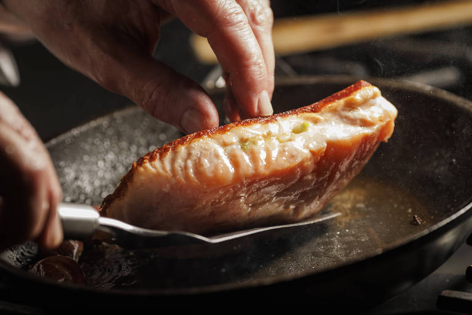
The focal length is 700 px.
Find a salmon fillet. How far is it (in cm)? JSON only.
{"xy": [256, 167], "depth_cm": 35.4}
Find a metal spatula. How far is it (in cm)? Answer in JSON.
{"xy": [146, 237], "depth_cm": 33.7}
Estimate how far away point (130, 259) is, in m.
0.40
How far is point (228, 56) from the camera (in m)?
0.40
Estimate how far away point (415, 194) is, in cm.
43.5
